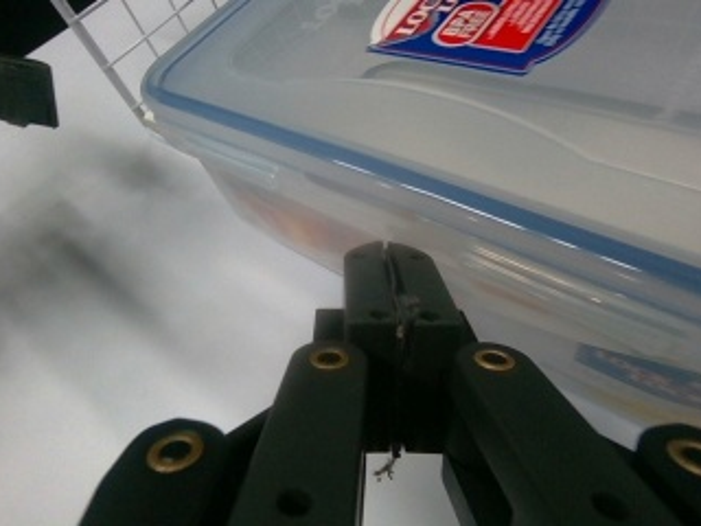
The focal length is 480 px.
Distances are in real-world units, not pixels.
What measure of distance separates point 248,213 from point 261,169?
0.243ft

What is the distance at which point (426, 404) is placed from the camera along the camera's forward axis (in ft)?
0.269

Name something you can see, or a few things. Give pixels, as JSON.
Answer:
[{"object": "container", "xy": [531, 141]}]

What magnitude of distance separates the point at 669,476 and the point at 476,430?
2.2cm

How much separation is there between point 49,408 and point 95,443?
30mm

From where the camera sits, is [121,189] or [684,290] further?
[121,189]

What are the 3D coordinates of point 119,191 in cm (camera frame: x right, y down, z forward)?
(-12.5, -3.9, 25.4)

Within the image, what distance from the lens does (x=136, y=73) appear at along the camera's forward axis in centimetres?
33.0

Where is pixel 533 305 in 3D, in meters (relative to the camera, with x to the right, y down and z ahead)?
(0.036, 0.008, 0.095)

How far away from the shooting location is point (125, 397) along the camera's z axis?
0.579 ft

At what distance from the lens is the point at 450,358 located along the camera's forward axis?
8.0 cm

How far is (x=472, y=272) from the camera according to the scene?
9.8 cm

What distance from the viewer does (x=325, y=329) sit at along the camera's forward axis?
8.8 cm

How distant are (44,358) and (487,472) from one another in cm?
19.7

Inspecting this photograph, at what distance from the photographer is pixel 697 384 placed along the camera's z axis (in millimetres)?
93

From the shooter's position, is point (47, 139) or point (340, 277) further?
point (47, 139)

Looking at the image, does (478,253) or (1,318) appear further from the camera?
(1,318)

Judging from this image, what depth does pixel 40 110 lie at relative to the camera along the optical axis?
177 mm
